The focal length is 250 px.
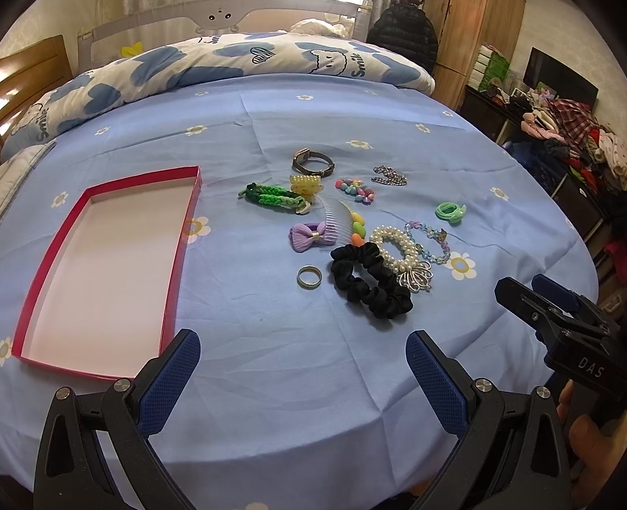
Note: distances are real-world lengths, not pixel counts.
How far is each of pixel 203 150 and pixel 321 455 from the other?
0.457 metres

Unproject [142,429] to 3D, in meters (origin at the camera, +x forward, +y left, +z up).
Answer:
(0.048, 0.052, -0.053)

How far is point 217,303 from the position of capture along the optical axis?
8.26 inches

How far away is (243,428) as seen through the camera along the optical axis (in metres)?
0.141

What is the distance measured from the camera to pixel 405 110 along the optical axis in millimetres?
691

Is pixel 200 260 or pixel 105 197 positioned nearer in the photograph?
pixel 200 260

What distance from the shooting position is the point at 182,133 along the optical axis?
16.85 inches

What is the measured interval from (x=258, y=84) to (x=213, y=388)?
0.850 meters

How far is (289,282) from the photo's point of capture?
236mm

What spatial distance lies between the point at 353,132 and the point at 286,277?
0.391 metres

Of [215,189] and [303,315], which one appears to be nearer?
[303,315]

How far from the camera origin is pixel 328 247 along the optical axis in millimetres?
272

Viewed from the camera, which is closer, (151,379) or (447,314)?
(151,379)

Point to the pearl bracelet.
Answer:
(395, 248)

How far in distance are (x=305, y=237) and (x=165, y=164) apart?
0.966ft

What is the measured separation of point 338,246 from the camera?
0.275 metres

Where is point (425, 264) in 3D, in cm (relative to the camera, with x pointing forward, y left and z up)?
(26.8, -12.9, -1.0)

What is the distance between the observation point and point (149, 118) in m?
0.481
